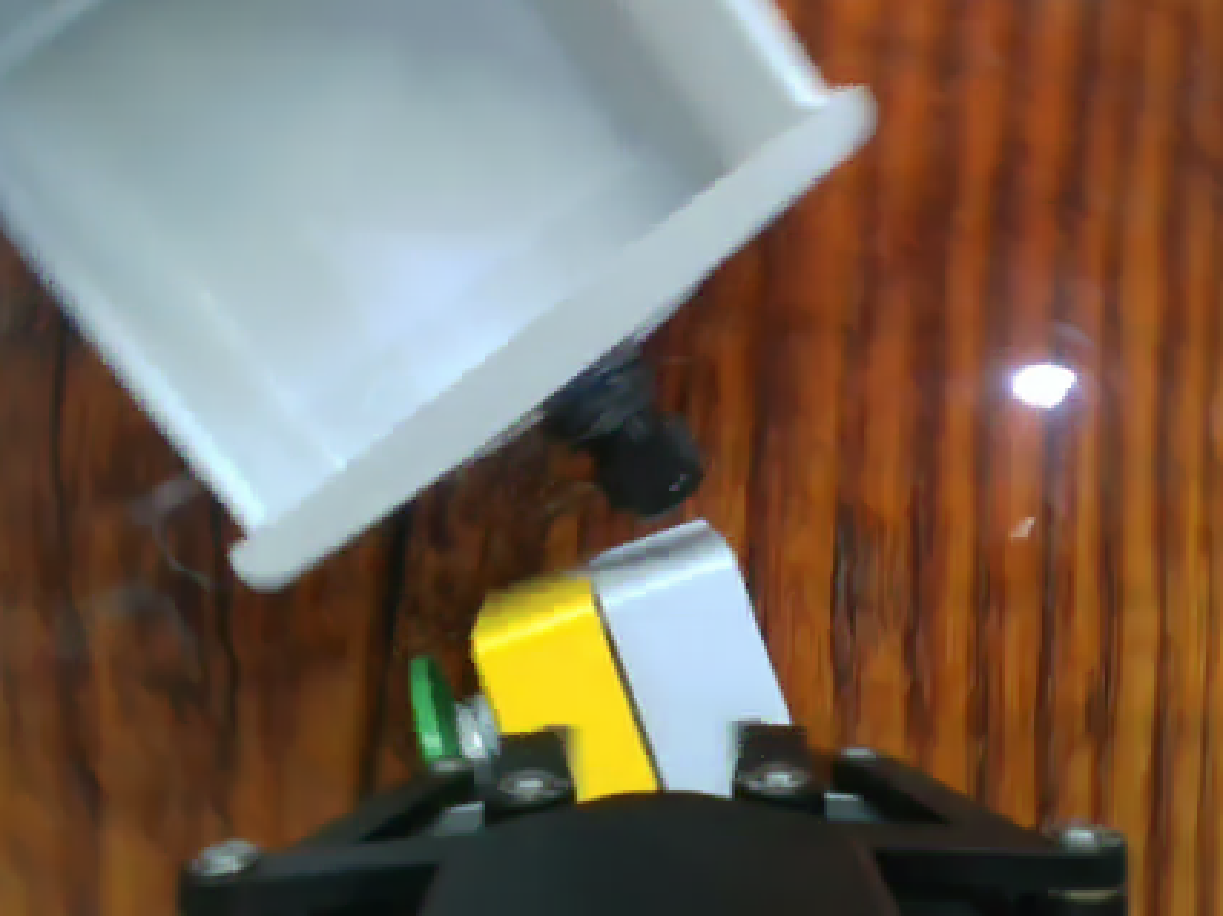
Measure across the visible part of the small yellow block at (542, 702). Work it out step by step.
Physical size: about 3.0 cm
Edge pixels: (499, 718), (621, 676)
Size in pixels = sqrt((621 - 499)^2 + (718 - 676)^2) = 129 px
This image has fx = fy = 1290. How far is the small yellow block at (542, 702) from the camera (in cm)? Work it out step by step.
Distance from the camera = focal length * physical size / size in pixels = 1290 * 3.0 / 129 = 30.0 cm
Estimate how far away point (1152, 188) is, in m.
0.383
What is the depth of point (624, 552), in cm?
34.0
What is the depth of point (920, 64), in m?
0.376
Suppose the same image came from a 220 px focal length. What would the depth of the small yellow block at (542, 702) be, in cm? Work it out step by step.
Distance from the camera = focal length * physical size / size in pixels = 220 * 3.0 / 129 = 5.1 cm
